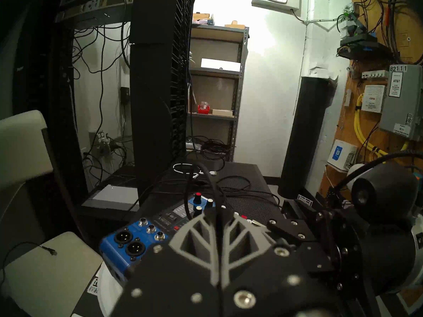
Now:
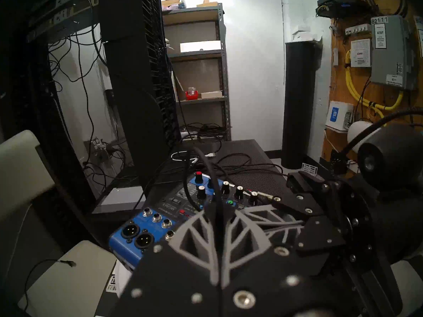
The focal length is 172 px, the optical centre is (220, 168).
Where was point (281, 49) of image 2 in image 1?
[296, 81]
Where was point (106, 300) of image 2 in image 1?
[86, 301]
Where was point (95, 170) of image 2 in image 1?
[94, 163]
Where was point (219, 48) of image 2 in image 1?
[238, 70]
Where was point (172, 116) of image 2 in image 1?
[181, 127]
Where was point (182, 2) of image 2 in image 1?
[211, 18]
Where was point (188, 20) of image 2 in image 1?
[214, 38]
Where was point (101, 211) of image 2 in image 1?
[91, 205]
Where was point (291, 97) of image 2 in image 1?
[298, 128]
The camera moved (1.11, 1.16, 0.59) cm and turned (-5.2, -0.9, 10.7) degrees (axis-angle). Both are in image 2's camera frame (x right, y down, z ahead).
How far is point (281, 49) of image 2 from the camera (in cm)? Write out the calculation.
In image 1: (296, 81)
Lens distortion: too large to triangulate
Estimated depth: about 155.7 cm
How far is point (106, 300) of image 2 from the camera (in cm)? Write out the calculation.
In image 1: (86, 301)
Lens distortion: too large to triangulate
Estimated depth: about 17.9 cm
